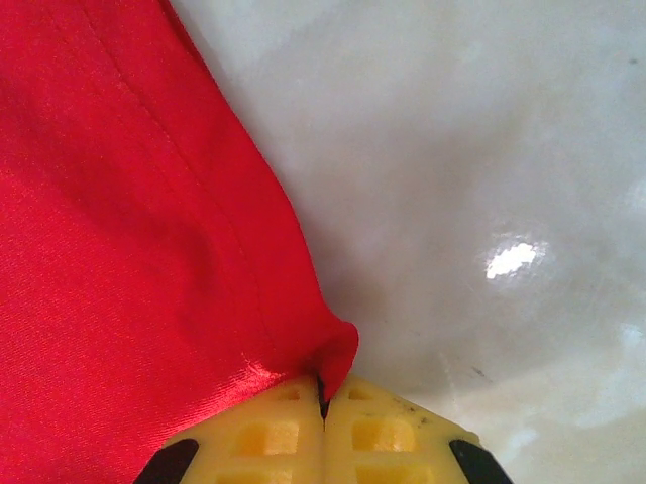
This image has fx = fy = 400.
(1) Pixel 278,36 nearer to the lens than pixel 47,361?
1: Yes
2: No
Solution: 1: Yes
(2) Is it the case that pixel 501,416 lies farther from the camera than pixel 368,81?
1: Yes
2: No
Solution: 1: Yes
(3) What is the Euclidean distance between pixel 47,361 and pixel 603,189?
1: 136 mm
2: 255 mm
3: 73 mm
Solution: 1: 136 mm
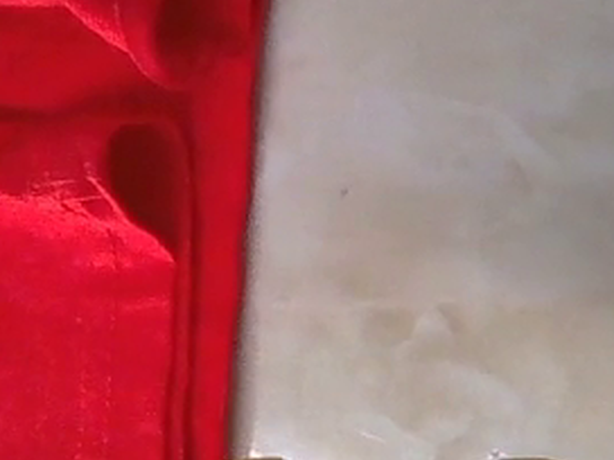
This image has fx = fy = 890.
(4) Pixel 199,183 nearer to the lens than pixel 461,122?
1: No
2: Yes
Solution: 1: No
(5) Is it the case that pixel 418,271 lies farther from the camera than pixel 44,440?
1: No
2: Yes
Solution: 1: No
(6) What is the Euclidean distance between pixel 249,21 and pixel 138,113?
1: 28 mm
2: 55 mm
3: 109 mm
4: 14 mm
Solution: 1: 28 mm
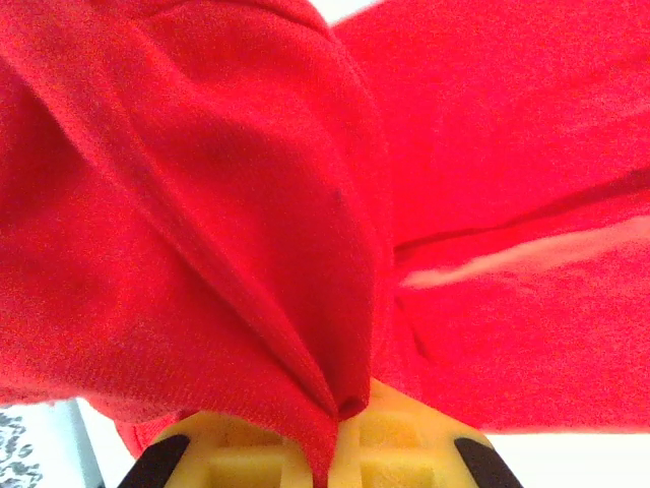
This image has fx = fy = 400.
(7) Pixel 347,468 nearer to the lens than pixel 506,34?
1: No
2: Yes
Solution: 2: Yes
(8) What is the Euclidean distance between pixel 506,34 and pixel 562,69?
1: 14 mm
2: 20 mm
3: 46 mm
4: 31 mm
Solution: 4: 31 mm
